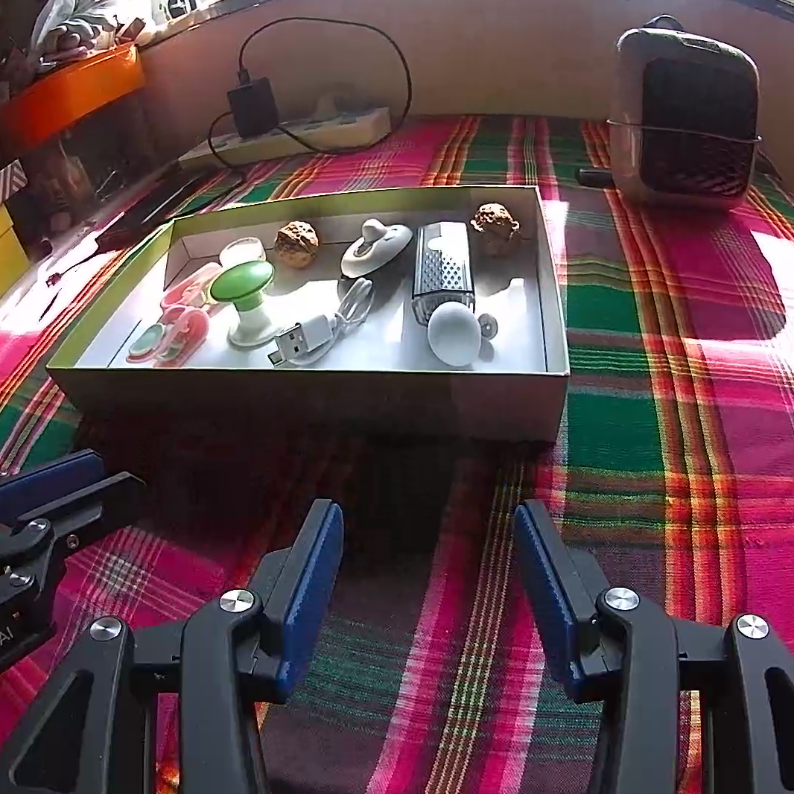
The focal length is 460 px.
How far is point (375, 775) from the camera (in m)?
0.09
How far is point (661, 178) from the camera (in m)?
0.26
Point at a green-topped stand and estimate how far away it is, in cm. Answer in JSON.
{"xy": [243, 290], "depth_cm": 19.7}
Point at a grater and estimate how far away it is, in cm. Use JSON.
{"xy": [444, 264], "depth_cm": 20.4}
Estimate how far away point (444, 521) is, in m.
0.15
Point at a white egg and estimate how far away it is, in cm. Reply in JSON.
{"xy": [455, 336], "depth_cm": 18.0}
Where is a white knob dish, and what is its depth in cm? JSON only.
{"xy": [377, 243], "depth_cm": 22.6}
